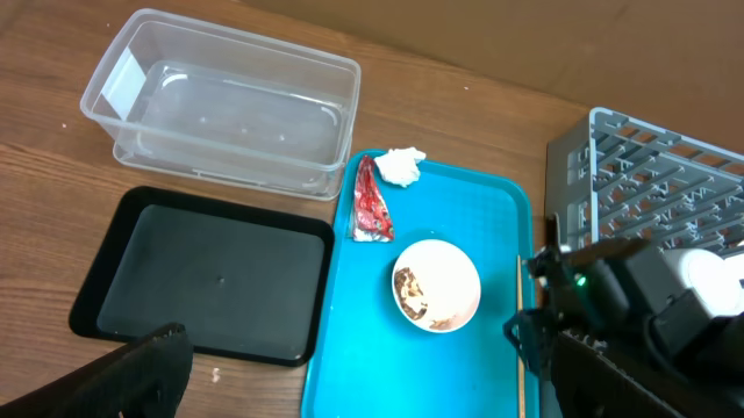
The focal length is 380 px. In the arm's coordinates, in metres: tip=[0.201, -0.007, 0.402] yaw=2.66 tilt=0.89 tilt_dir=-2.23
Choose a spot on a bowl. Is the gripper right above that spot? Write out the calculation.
Bowl: pixel (435, 273)
Where the gripper would land: (299, 367)
Gap right in the image: about 0.174 m
Gap up in the image: about 0.124 m
Image right, in the arm's axes = (cos(yaw), sin(yaw)) = (cos(2.66), sin(2.66)) = (-0.886, 0.463)
Image up, in the arm's axes = (-sin(yaw), cos(yaw)) = (-0.463, -0.886)
Move = gap right * image right + gap up * image up = 0.174 * (-0.886, 0.463) + 0.124 * (-0.463, -0.886) = (-0.212, -0.029) m
Goal = tip + move = (0.201, -0.007) + (-0.212, -0.029) = (-0.011, -0.036) m
Length of the move = sqrt((-0.212)^2 + (-0.029)^2) = 0.214 m
Lined up (within 0.02 m)? 0.214 >= 0.02, so no
